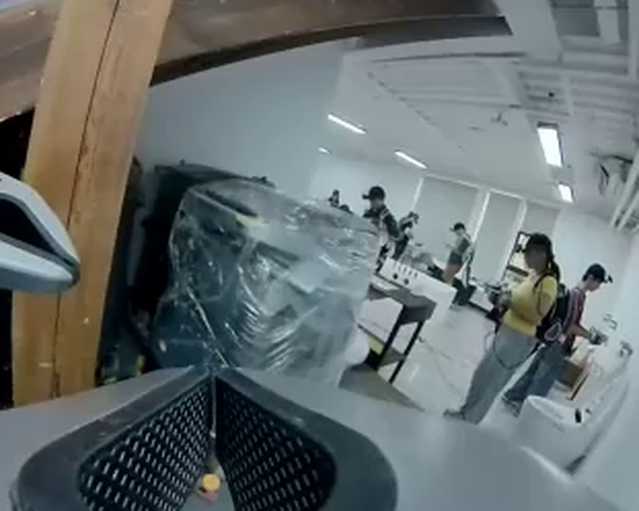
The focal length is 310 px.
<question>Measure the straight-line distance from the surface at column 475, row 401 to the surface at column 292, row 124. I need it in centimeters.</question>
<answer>Close to 263.7cm.</answer>
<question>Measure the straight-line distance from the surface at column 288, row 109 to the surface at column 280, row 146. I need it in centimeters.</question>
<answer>Close to 29.0cm.</answer>
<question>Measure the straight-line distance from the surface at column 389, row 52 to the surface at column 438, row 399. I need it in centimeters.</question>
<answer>Close to 307.0cm.</answer>
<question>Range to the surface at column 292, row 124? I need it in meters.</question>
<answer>Looks like 2.269m.</answer>
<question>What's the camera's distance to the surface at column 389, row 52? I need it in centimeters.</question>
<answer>Roughly 234.8cm from the viewpoint.</answer>
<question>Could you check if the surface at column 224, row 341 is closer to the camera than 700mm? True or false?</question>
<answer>false</answer>
